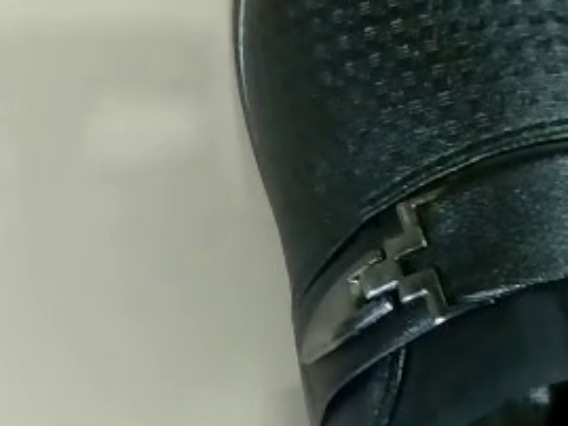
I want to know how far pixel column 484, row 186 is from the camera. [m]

Approximately 0.131m.

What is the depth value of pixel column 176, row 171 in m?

Approximately 0.198m.

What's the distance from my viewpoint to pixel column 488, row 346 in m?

Approximately 0.122m.

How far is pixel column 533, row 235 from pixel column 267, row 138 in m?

Approximately 0.073m.

